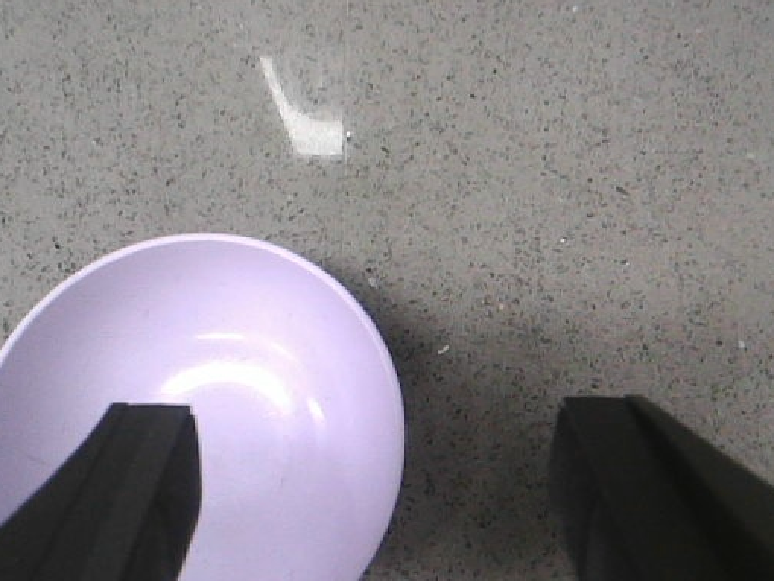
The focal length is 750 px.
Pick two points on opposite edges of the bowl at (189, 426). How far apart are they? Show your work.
Actual span ≈ 13.4 cm
Edges: (10, 335), (385, 527)
Span in the image = √((385 − 10)² + (527 − 335)²) = 421 px
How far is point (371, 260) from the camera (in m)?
0.321
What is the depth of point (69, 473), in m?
0.093
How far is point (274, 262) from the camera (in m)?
0.261
